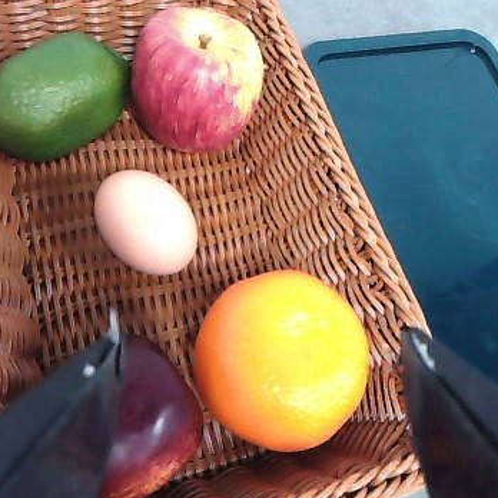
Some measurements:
[request] Compute the real length of the egg. A rough figure will do.
[reply] Around 2 in
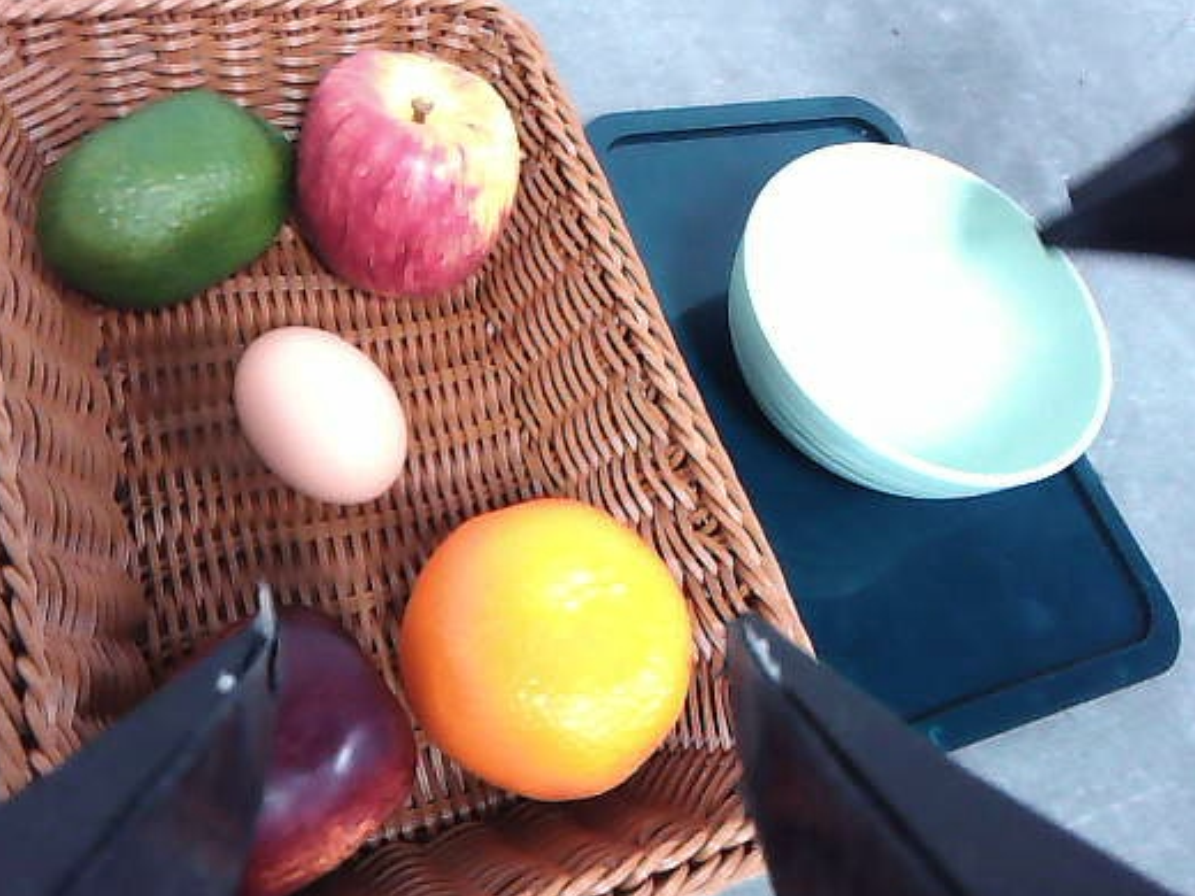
[request] Compute the real length of the green bumpy fruit. A rough figure will do.
[reply] Around 3 in
